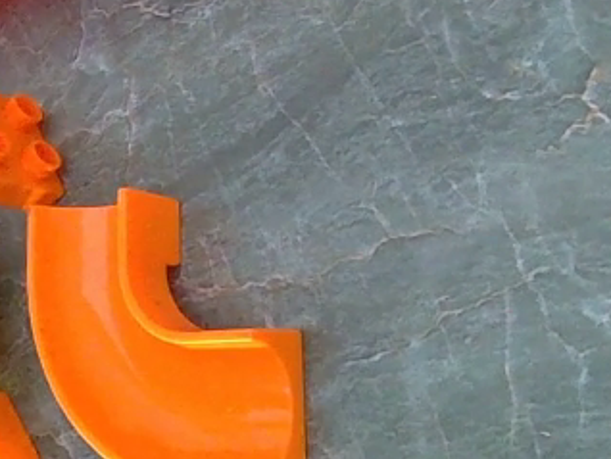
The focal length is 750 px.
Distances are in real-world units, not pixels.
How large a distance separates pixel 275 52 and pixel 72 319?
7.6 cm

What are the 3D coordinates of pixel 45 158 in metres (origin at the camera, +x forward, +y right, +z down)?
(0.195, -0.069, -0.019)

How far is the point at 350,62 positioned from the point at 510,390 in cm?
7.3

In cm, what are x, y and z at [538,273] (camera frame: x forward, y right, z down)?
(13.5, 4.1, 0.8)

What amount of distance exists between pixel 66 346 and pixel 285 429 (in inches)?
2.20

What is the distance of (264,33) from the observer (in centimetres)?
17.1

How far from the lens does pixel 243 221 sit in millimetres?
167

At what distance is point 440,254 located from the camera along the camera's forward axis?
144 mm

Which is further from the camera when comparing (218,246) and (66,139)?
(66,139)

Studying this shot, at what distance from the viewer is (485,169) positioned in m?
0.142

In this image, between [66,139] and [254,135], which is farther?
[66,139]

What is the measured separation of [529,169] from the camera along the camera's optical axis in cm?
13.8

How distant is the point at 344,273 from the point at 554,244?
0.041 metres

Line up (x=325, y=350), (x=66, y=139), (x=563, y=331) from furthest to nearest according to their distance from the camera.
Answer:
(x=66, y=139)
(x=325, y=350)
(x=563, y=331)

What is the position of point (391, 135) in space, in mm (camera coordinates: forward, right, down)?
(152, 17, -19)

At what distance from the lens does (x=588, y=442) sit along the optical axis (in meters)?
0.127

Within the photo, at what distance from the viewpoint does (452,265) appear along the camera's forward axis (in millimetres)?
142

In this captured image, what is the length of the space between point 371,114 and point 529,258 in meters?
0.043

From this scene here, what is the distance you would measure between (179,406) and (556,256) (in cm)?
8.0

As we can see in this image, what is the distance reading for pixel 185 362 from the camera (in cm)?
15.4

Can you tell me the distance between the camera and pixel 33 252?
17.3 centimetres

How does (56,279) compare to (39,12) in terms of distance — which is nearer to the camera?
(56,279)

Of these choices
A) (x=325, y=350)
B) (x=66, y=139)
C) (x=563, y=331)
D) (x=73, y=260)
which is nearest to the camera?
(x=563, y=331)
